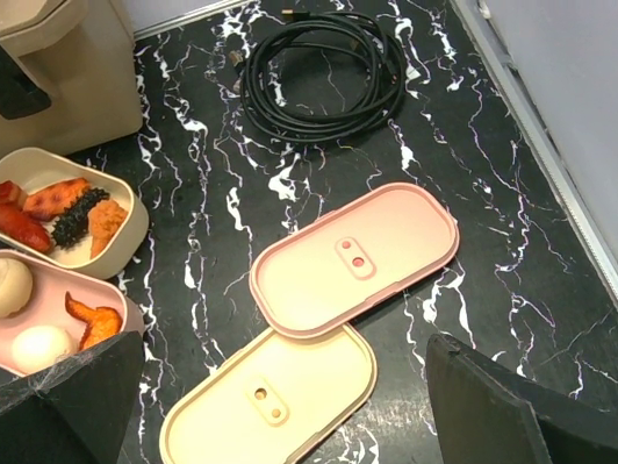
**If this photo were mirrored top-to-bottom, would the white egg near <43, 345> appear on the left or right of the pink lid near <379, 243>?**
left

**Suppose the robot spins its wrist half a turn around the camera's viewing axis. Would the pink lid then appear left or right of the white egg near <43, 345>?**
left

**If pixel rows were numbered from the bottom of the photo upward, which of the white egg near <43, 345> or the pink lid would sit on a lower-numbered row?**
the white egg

